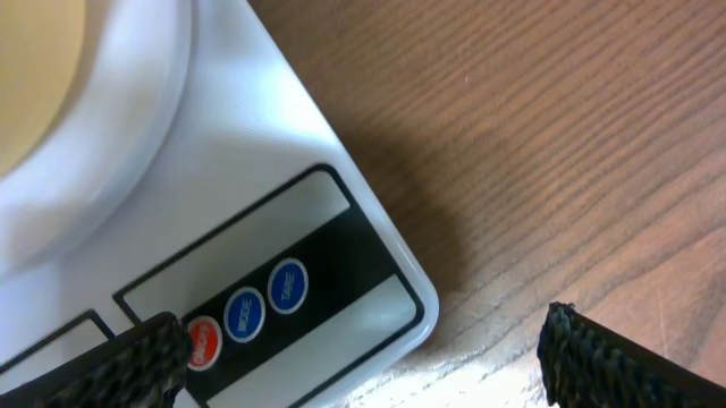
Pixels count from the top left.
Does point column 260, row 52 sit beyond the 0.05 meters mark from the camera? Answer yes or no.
Yes.
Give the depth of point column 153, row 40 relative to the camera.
About 0.086 meters.
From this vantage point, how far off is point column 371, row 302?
I'd estimate 0.106 meters.
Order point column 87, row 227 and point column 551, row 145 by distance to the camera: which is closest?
Point column 87, row 227 is nearer the lens.
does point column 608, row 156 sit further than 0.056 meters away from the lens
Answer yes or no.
Yes.
